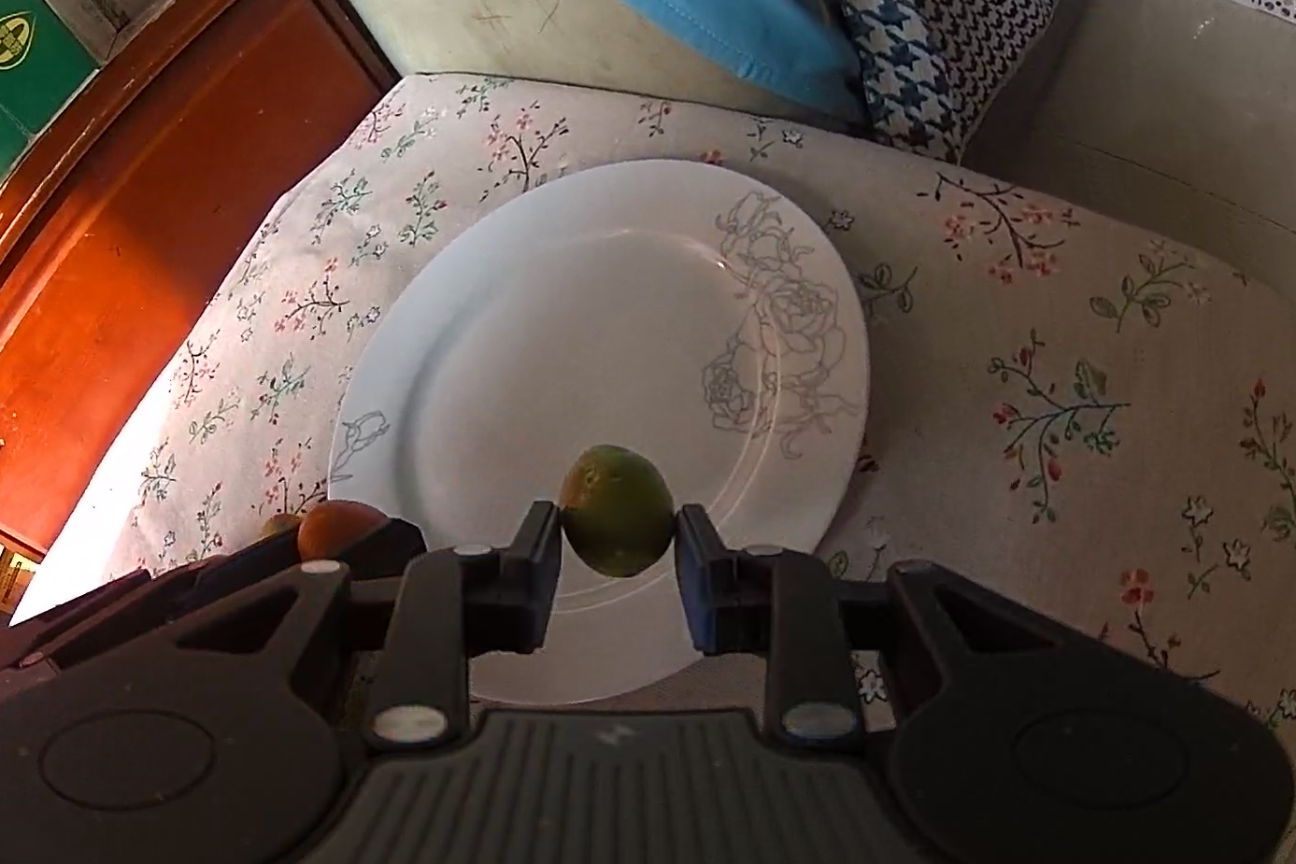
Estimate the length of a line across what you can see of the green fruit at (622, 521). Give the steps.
Physical size ≈ 2.8 cm
Edge pixels: (584, 452), (648, 567)
Size in the image = √((648 - 584)² + (567 - 452)²) = 132 px
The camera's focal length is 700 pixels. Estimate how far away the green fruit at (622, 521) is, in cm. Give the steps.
Distance = focal length × physical size / size in the image = 700 × 2.8 / 132 = 14.8 cm
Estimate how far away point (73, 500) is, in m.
0.378
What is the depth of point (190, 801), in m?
0.040
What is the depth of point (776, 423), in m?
0.198
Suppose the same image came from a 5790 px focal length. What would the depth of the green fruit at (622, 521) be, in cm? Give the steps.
Distance = focal length × physical size / size in the image = 5790 × 2.8 / 132 = 122.8 cm
